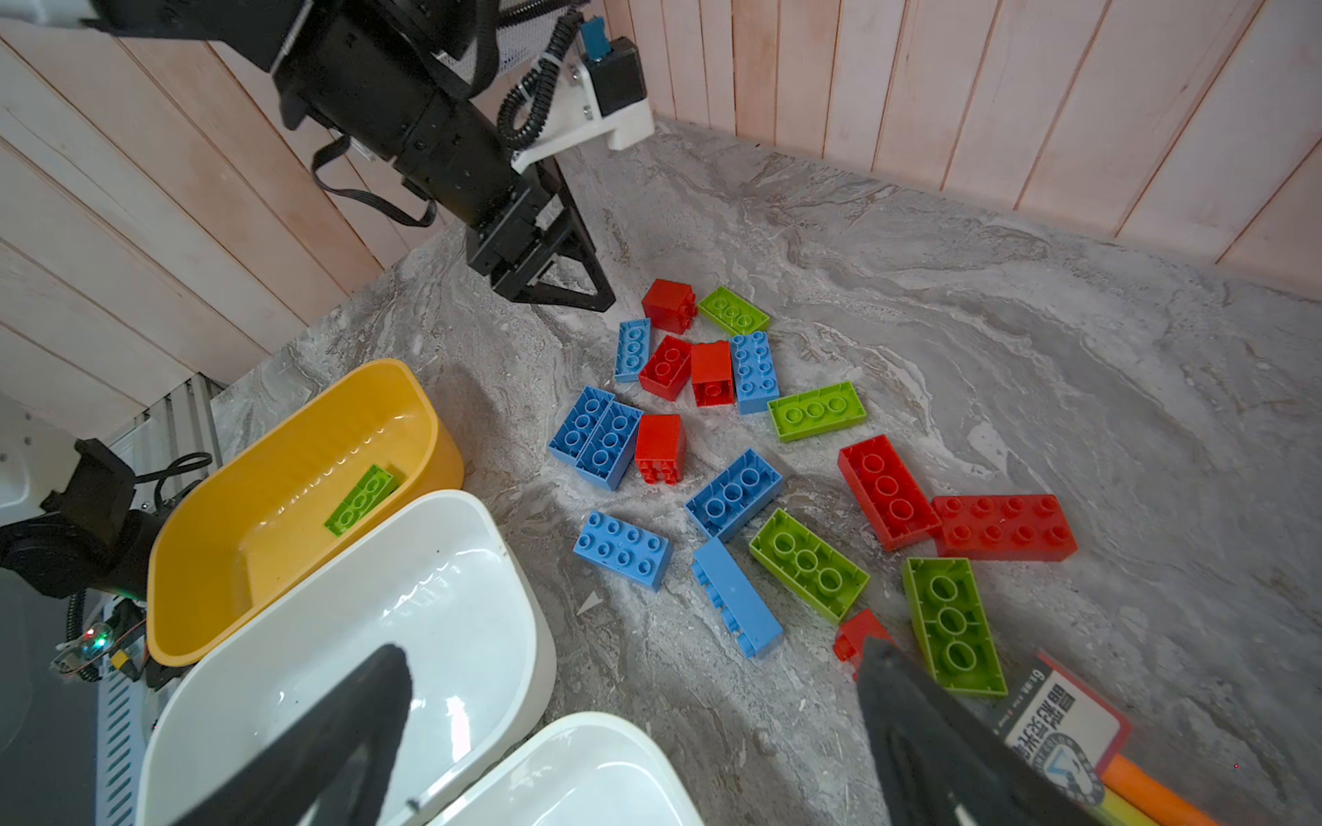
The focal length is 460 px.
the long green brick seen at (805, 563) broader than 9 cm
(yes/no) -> No
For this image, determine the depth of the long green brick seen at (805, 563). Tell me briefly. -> Looks like 29 cm.
